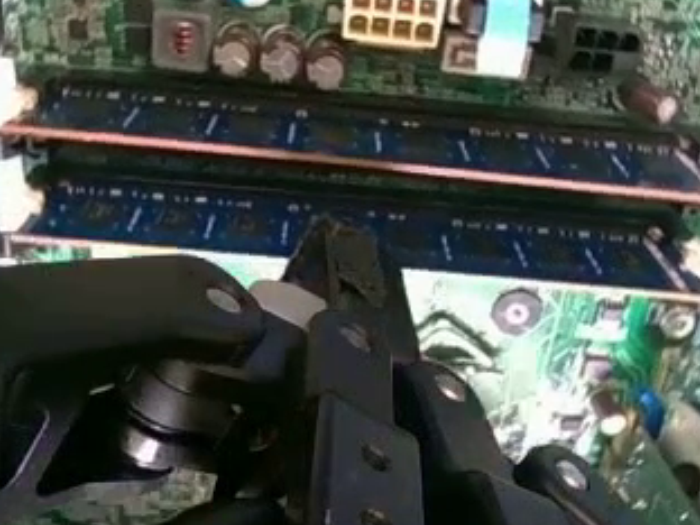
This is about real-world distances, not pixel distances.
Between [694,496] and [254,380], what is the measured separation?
0.13m

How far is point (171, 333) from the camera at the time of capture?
9.7 cm

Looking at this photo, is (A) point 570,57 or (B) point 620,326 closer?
(A) point 570,57

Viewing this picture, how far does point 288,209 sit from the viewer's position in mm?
183

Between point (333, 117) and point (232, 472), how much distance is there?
0.283ft

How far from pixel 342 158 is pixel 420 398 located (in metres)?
0.06

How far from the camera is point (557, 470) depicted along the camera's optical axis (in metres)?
0.11

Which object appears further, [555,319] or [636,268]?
[555,319]

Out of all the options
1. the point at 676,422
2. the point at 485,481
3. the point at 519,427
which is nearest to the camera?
the point at 485,481

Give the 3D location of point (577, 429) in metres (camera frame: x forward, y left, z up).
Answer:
(0.229, -0.059, -0.043)

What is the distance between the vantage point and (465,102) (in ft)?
0.62

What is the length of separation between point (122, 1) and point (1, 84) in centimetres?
3.1

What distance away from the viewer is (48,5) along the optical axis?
17.8 cm

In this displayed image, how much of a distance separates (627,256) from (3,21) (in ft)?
0.44

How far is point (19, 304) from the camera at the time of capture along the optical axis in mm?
88

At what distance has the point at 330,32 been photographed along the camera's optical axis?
17.5cm

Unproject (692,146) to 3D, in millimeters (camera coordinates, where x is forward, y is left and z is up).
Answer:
(184, -70, 23)

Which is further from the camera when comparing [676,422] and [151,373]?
[676,422]

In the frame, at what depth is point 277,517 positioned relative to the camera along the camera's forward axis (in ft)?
0.28

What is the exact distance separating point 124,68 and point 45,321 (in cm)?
10.6

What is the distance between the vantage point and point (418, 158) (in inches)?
6.40

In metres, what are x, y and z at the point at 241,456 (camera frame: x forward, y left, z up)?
(0.107, 0.013, -0.024)

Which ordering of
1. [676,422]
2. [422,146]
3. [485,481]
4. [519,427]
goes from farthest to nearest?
[519,427]
[676,422]
[422,146]
[485,481]
